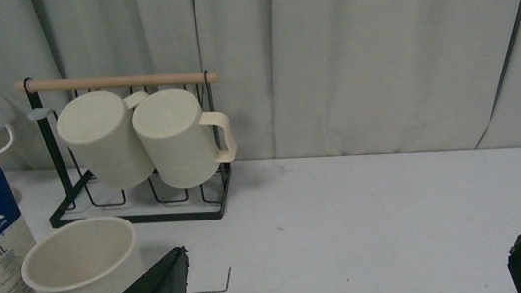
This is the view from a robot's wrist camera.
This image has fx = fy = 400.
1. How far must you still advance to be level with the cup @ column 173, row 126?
About 30.6 cm.
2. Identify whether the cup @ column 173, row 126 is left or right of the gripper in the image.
Left.
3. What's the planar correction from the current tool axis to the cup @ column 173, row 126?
Left: 14.4 cm and down: 10.9 cm.
